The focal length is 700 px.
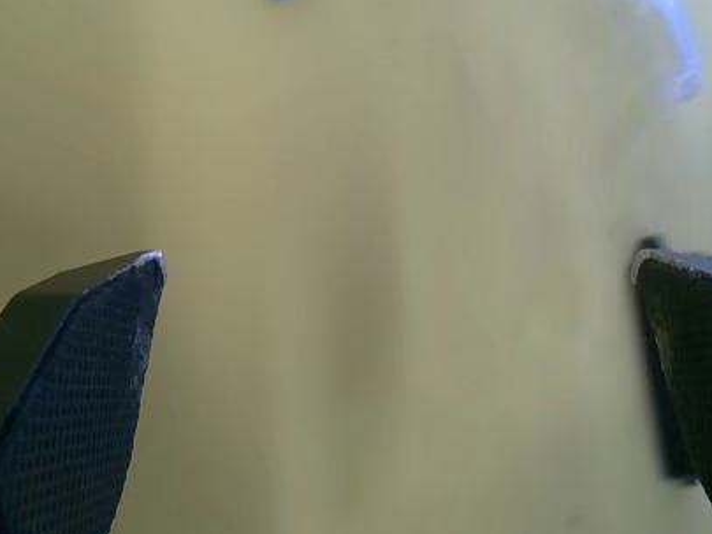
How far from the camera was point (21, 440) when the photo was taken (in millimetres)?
60

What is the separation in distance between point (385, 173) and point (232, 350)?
68 millimetres

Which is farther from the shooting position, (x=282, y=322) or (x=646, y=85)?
(x=646, y=85)

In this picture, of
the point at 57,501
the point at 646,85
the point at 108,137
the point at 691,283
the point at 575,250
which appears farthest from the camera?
the point at 646,85

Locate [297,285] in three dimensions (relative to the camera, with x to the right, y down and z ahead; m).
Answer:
(-0.012, 0.004, 0.143)

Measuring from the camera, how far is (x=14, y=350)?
0.066 metres

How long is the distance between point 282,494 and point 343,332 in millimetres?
37

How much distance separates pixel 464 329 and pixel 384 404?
4.1 cm

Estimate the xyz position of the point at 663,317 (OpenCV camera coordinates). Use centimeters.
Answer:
(4.1, 0.7, 9.4)

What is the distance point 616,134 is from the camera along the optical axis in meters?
0.309

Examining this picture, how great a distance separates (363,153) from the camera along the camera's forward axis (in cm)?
16.8

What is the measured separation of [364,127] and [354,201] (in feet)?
0.069

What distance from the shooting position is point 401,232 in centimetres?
17.4

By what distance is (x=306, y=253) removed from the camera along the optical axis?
147 mm

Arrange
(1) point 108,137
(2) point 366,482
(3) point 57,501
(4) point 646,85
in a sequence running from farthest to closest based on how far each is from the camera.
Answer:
(4) point 646,85, (2) point 366,482, (1) point 108,137, (3) point 57,501

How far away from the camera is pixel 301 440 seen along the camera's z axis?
0.452 feet

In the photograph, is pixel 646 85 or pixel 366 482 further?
pixel 646 85

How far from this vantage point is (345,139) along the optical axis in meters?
0.163

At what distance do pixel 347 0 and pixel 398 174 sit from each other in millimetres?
46

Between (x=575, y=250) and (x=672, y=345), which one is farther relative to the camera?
(x=575, y=250)

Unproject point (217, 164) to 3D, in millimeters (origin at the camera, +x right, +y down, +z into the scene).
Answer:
(-27, -20, 132)

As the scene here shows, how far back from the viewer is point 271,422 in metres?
0.131

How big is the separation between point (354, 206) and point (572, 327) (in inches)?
4.52
